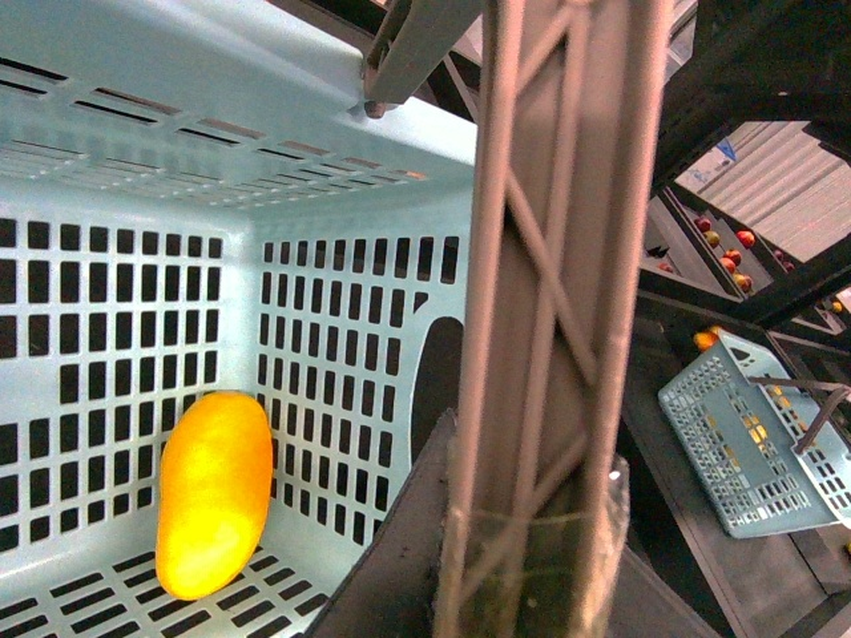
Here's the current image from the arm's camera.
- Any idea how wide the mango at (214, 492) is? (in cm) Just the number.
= 6.1
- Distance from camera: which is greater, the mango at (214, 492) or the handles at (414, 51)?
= mango
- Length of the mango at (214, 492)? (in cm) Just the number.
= 11.1
